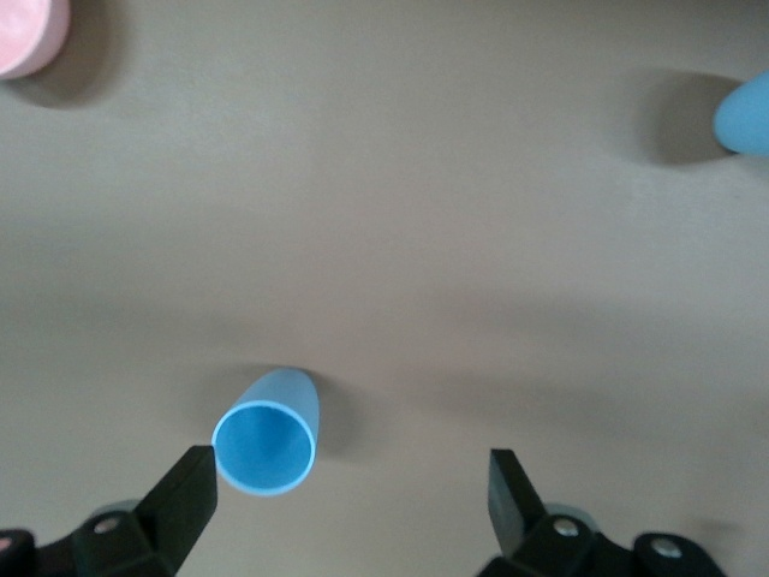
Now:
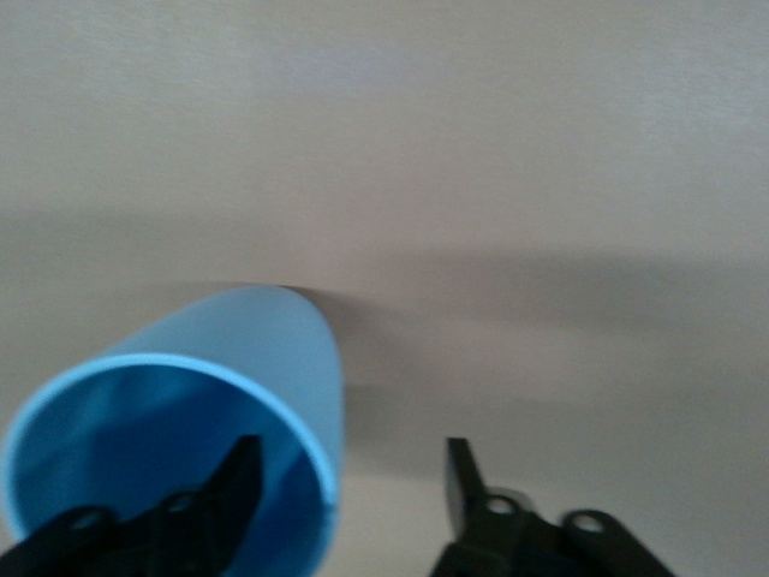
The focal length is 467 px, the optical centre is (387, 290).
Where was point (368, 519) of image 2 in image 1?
[328, 487]
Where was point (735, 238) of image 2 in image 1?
[495, 368]
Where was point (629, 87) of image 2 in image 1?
[448, 305]
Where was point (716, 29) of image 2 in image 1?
[482, 287]
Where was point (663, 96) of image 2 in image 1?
[462, 310]
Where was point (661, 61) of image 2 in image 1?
[461, 297]
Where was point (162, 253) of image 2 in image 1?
[245, 355]
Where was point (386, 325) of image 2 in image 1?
[343, 394]
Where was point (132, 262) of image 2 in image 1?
[231, 358]
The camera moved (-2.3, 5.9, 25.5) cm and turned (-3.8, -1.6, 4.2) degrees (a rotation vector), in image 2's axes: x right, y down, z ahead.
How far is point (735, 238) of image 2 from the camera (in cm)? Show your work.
In image 1: (495, 368)
Lens distortion: small
With the camera's turn undone = (495, 368) rotated by (3.8, 1.6, -4.2) degrees = (512, 328)
Disparity in x = 512 - 735 = -223 px
Pixels from centre = 512 - 387 = 125 px
Depth = (focal length × move right - pixels from centre × move ahead) / disparity = (467 × (-2.3) - 125 × 25.5) / (-223) = (-1074.1 - 3187.5) / (-223) = -4261.6 / (-223) = 19.1 cm
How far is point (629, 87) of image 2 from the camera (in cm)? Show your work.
In image 1: (448, 305)
Lens distortion: small
With the camera's turn undone = (448, 305) rotated by (3.8, 1.6, -4.2) degrees = (461, 269)
Disparity in y = 269 - 87 = 182 px
Pixels from centre = 269 - 290 = -21 px
Depth = (focal length × move down - pixels from centre × move ahead) / disparity = (467 × 5.9 - (-21) × 25.5) / 182 = (2755.3 - (-535.5)) / 182 = 3290.8 / 182 = 18.1 cm
